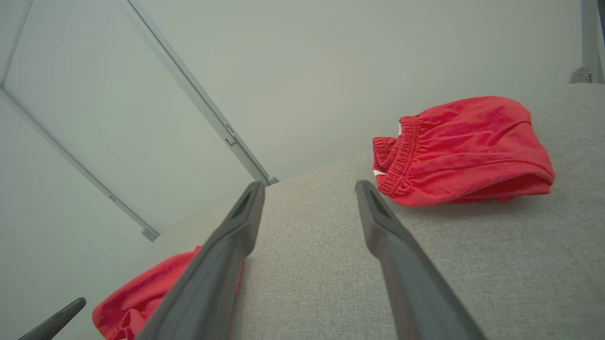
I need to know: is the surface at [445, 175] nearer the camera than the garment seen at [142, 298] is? Yes.
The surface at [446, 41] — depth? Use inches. 19.0in.
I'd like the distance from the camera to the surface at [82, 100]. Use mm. 837mm.
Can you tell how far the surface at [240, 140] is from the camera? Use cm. 79.5cm.
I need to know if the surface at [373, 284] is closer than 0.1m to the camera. No.
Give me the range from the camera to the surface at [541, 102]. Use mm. 277mm.
